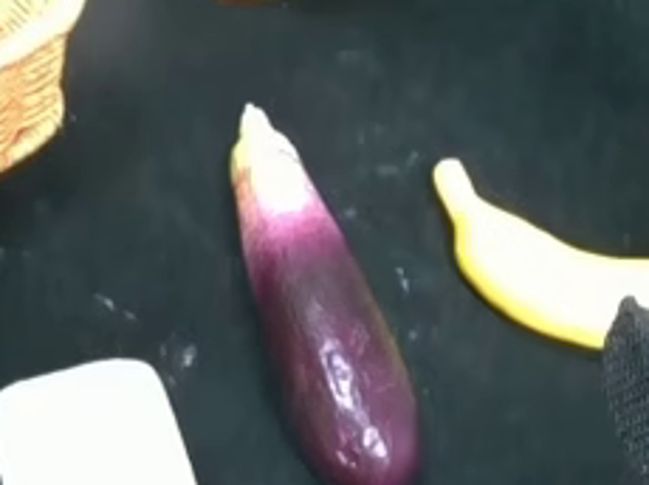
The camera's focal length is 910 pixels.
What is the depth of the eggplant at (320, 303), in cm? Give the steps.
True span ≈ 4.0 cm
Endpoints: (265, 322), (369, 287)
Span in pixels = √((369 - 265)² + (322 - 287)²) = 110 px
Depth = focal length · true span / span in pixels = 910 · 4.0 / 110 = 33.1 cm
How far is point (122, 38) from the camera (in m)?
0.394
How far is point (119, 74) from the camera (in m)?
0.386
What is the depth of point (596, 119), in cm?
43.8
